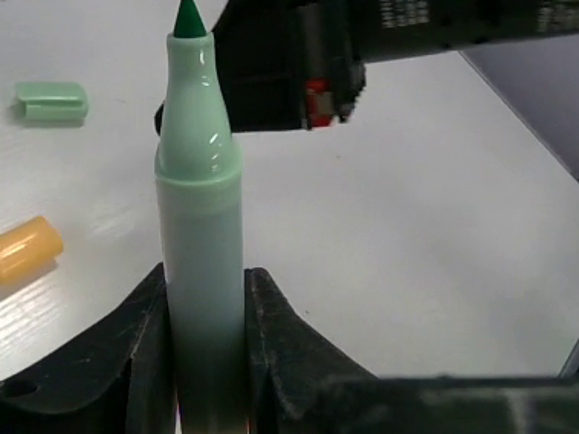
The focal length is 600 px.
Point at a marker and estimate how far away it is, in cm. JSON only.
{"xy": [199, 158], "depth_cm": 9.5}
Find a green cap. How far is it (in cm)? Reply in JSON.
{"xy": [190, 26], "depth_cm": 9.3}
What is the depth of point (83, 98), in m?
0.370
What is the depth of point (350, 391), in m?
0.034
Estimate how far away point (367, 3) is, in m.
0.233
